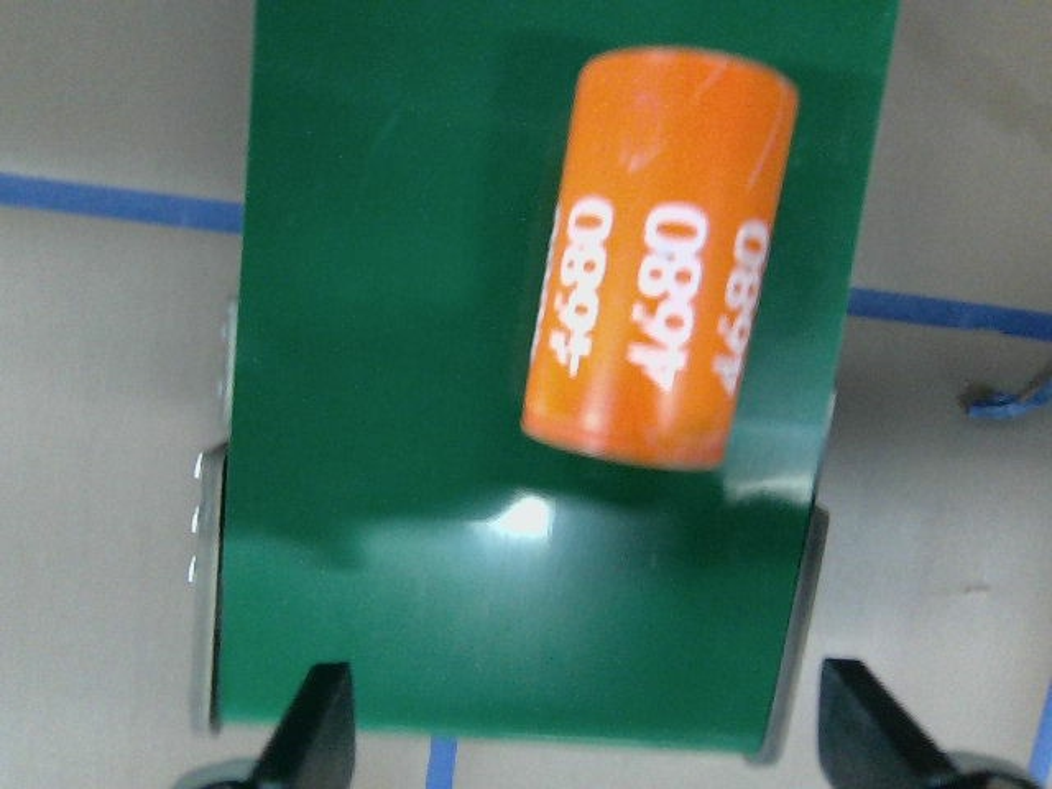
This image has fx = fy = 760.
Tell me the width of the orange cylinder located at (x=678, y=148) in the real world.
Approx. 1.8 inches.
